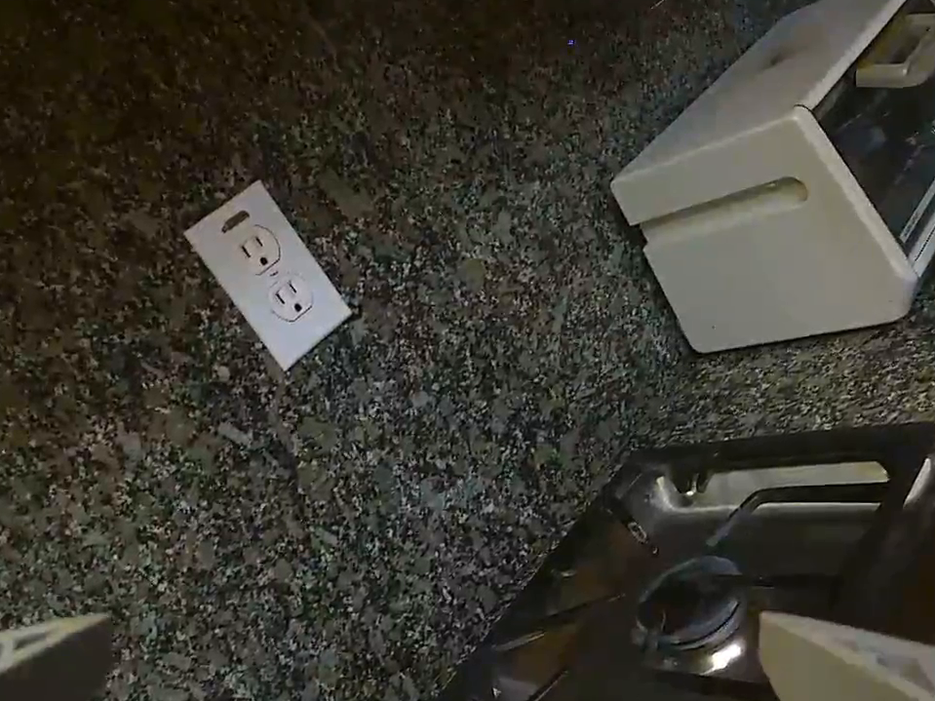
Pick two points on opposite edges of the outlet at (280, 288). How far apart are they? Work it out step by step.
Real span: about 11.1 cm
Edge pixels: (221, 207), (318, 341)
Span in pixels = sqrt((318 - 221)^2 + (341 - 207)^2) = 165 px
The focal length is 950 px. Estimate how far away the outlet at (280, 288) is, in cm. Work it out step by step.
Distance from the camera = focal length * real span / span in pixels = 950 * 11.1 / 165 = 63.9 cm
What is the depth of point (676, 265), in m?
0.81
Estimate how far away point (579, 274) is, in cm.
80.3
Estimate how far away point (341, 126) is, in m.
0.68
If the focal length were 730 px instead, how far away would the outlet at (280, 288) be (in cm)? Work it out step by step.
Distance from the camera = focal length * real span / span in pixels = 730 * 11.1 / 165 = 49.1 cm
